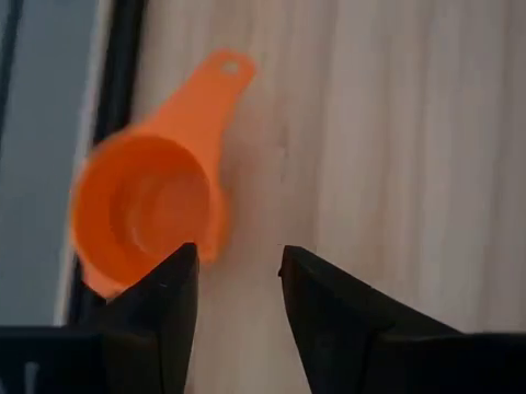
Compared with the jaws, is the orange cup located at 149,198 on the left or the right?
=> Left.
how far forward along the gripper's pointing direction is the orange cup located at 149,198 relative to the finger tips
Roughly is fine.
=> 11 cm.
